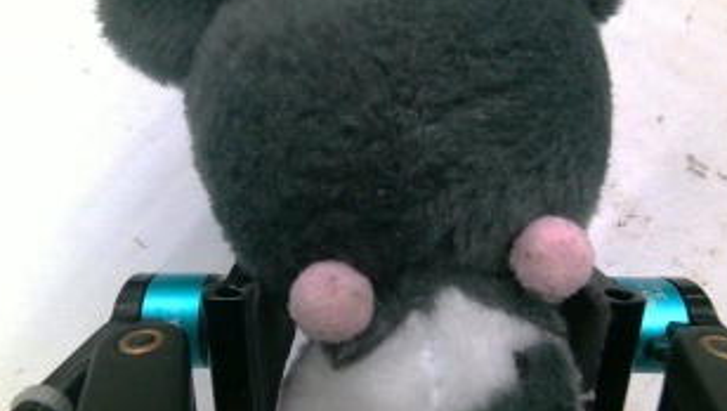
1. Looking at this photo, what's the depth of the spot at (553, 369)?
7.2 cm
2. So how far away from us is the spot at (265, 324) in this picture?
8.3 cm
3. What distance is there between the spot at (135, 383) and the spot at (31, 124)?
16.5 cm
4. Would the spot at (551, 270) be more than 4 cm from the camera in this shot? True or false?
true
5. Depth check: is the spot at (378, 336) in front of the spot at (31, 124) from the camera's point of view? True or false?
true
